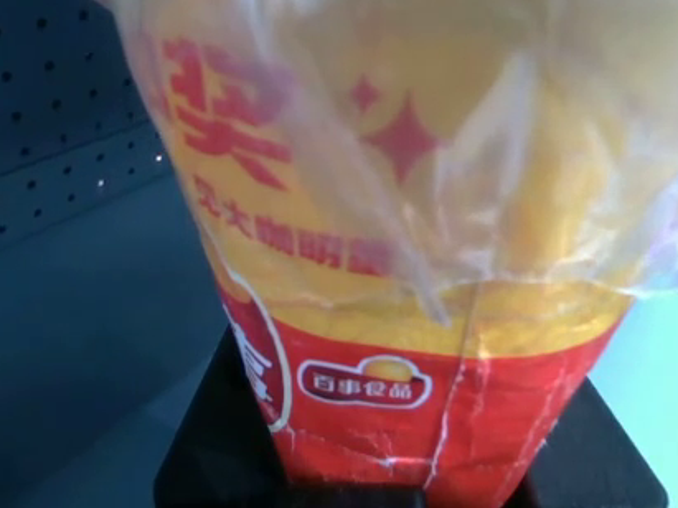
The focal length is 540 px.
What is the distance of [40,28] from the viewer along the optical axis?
0.944 feet

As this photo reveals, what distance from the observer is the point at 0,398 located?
28.2 centimetres

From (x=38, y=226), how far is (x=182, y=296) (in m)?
0.11

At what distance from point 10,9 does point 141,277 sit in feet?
0.56

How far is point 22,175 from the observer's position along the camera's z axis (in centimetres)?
32.9

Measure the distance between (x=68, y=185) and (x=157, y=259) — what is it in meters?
0.08

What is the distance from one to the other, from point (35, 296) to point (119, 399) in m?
0.09

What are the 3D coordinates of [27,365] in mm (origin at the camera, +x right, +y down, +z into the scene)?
(-174, 62, 299)

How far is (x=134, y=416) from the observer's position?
11.60 inches

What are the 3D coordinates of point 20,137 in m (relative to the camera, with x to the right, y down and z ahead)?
(-0.186, -0.068, 0.315)

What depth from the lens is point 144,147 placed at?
0.40 meters

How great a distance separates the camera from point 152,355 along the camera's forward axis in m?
0.32

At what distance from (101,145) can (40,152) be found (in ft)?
0.14

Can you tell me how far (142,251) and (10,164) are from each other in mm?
97

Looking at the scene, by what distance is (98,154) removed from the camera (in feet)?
1.21

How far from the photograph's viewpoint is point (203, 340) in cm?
34.0

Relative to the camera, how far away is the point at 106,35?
0.32 m

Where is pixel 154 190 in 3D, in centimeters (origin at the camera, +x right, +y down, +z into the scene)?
(-14.3, -4.9, 42.1)
